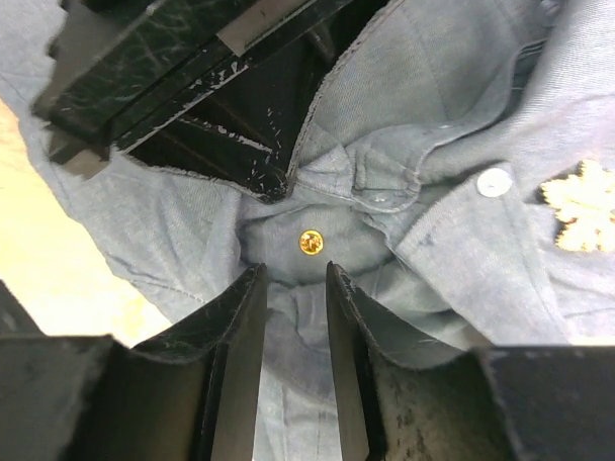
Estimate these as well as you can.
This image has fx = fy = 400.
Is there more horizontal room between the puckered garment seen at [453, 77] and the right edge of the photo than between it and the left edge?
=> no
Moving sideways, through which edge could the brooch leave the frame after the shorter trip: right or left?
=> right
